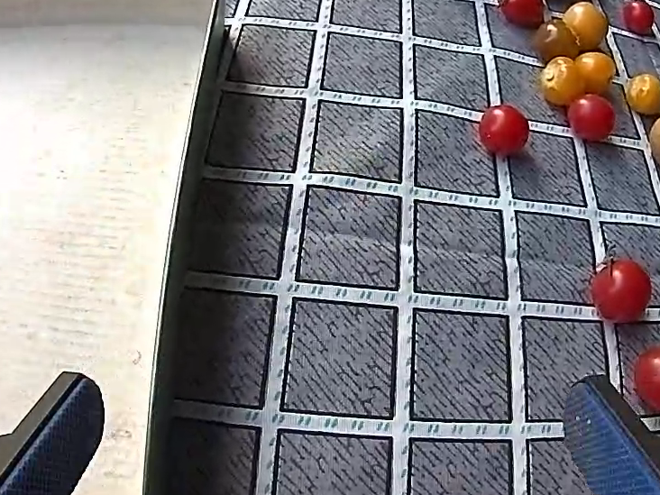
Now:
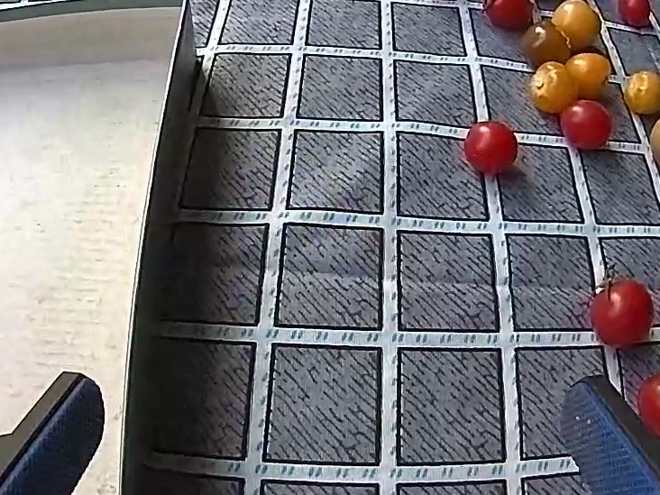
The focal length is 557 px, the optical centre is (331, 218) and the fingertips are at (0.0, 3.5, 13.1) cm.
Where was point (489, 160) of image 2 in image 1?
[502, 142]
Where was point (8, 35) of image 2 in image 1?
out of view
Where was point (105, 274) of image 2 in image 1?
[126, 223]
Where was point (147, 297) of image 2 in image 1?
[174, 248]
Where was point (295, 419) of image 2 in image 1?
[313, 371]
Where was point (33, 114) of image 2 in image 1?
[56, 68]
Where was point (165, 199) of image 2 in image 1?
[196, 156]
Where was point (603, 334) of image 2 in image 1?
[603, 308]
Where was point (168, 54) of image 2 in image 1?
[201, 19]
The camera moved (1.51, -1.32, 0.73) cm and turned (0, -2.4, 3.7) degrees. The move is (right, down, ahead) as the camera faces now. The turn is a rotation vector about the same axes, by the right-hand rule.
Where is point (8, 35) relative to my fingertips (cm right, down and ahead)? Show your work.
In image 1: out of view, so can't triangulate
Depth by eye: about 21.1 cm
Right of the camera: about -14.6 cm
Down from the camera: about -8.2 cm
From the fingertips = (right, down, depth) - fingertips = (-14.6, -8.2, 21.1) - (0.0, 3.5, 13.1) = (-14.6, -11.7, 8.0) cm
Is that point where the fingertips would close? no
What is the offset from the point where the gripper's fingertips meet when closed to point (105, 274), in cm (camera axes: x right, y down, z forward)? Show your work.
In image 1: (126, 223)
Lens distortion: too large to triangulate
Depth by eye: about 17.7 cm
Right of the camera: about -7.7 cm
Down from the camera: about 1.9 cm
From the fingertips = (right, down, depth) - fingertips = (-7.7, 1.9, 17.7) - (0.0, 3.5, 13.1) = (-7.7, -1.6, 4.6) cm
Is that point where the fingertips would close? no
